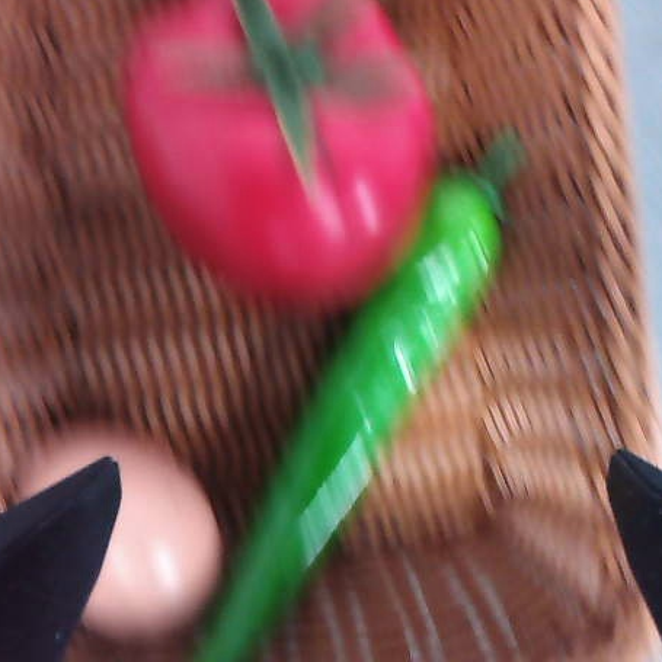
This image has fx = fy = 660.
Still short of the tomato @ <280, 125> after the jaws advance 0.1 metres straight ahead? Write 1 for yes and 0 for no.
0
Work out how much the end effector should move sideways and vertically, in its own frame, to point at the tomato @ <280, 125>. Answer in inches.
0.8 inches to the left, then 2.3 inches up.
